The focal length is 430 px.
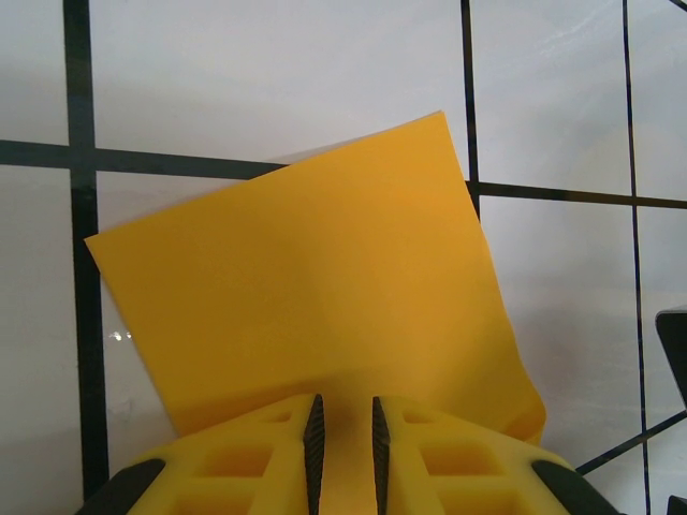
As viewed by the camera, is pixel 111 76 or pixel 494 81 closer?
pixel 111 76

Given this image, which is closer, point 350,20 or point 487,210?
point 350,20

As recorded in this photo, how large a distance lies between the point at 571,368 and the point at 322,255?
0.358 feet

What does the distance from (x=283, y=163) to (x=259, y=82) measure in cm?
1.8

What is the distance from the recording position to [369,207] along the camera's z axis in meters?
0.105

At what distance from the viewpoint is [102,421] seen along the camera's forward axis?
0.074 m

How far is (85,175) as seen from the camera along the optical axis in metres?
0.074

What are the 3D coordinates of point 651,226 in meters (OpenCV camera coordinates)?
(0.137, -0.015, 0.186)

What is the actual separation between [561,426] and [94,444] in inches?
5.63

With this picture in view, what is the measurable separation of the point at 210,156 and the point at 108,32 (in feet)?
0.090

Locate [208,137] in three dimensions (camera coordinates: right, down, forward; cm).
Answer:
(-2.7, -2.5, 8.5)

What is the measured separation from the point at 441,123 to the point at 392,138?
0.019 m

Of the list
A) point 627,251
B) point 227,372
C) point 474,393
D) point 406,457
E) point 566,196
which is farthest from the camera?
point 627,251

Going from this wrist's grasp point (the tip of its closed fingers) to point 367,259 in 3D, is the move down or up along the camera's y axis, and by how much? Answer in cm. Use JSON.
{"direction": "up", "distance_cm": 3.4}

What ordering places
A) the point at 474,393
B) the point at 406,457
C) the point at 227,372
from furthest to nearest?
1. the point at 474,393
2. the point at 227,372
3. the point at 406,457

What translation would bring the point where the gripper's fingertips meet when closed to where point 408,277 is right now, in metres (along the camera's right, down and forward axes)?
(0.016, -0.030, 0.018)

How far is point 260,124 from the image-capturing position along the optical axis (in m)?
0.091

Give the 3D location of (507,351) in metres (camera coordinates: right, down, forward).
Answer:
(0.052, 0.028, 0.132)

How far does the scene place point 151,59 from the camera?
3.14 inches

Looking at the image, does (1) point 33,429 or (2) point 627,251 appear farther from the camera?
(2) point 627,251

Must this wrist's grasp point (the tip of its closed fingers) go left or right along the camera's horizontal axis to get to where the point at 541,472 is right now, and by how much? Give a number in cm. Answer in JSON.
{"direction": "right", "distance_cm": 2.7}

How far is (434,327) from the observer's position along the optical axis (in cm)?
11.6

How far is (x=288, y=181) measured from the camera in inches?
3.70

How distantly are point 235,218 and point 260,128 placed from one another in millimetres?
20

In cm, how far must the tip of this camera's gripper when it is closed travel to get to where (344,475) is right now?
1.8

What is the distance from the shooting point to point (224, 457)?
2.79 inches

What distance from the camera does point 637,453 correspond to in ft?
0.572
